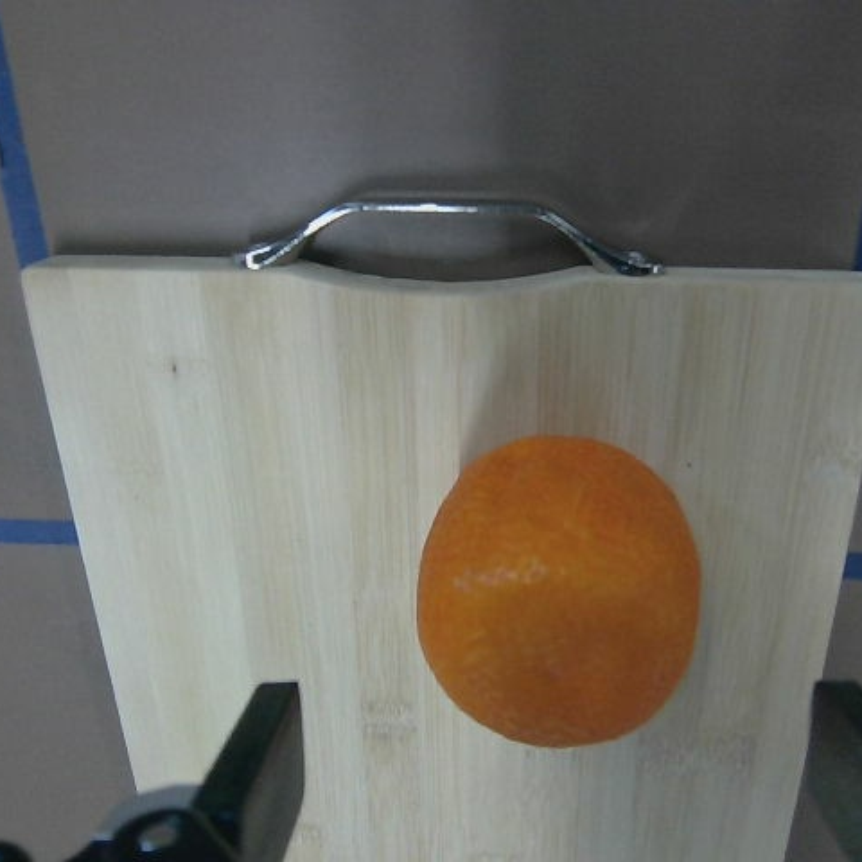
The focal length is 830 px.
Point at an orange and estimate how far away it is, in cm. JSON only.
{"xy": [557, 602], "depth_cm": 18.3}
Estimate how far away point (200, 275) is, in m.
0.23
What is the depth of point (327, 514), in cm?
25.9
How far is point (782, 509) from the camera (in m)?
0.24
